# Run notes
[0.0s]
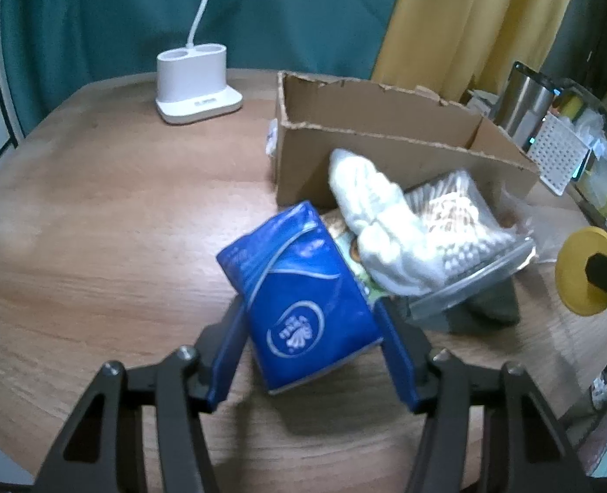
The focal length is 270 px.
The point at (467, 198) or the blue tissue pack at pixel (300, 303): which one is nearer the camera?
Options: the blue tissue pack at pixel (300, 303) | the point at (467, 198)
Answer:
the blue tissue pack at pixel (300, 303)
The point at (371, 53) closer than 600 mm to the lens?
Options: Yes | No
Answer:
Yes
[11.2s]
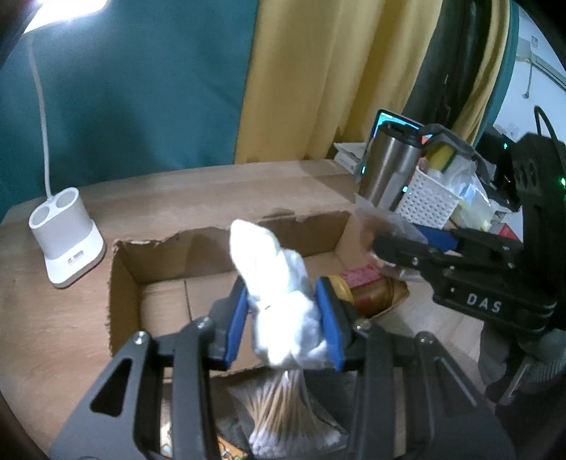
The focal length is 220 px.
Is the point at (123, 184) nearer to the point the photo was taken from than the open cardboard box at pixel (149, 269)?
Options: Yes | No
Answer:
No
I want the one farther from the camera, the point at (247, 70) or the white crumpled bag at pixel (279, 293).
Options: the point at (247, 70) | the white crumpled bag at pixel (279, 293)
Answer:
the point at (247, 70)
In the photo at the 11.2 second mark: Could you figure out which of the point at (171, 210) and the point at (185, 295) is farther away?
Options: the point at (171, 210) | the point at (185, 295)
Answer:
the point at (171, 210)
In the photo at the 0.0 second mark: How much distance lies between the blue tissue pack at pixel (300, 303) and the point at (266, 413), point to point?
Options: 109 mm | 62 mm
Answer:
62 mm
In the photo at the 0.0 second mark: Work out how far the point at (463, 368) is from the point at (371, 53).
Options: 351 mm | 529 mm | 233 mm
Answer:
529 mm
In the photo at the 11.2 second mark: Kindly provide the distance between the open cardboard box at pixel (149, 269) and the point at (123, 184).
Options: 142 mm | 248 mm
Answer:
248 mm
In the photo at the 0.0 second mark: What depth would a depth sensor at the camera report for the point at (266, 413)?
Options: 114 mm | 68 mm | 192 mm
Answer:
114 mm
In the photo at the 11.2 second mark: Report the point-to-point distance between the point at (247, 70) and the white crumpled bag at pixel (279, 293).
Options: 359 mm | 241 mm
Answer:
359 mm
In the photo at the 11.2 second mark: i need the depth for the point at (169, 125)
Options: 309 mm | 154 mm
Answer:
309 mm
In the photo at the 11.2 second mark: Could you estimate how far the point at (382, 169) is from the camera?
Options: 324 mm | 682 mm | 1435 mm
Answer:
324 mm
